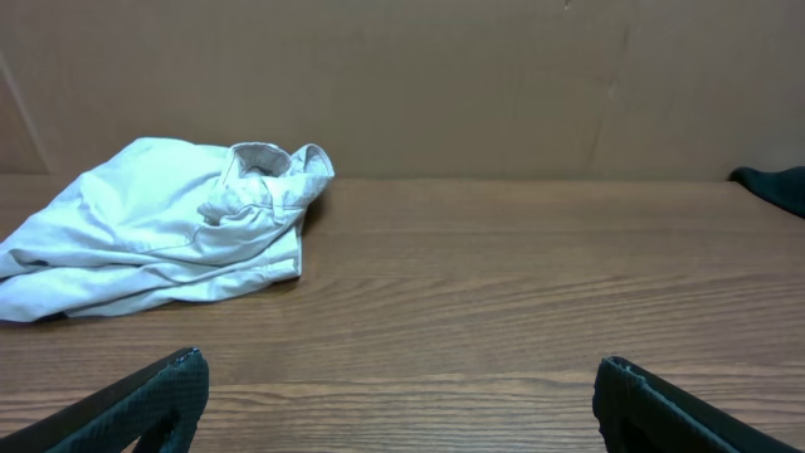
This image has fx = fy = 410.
Lateral shift needed to align the end effector with the cream garment at pixel (171,225)? Give it in cm. Round it. Reply in plain English.
=> The TCP must translate sideways to align with the cream garment at pixel (171,225), by 22 cm left.
So how far away from us is the cream garment at pixel (171,225) in this picture? Give it in cm. Round it. Reply in plain English.
=> The z-distance from the camera to the cream garment at pixel (171,225) is 38 cm.
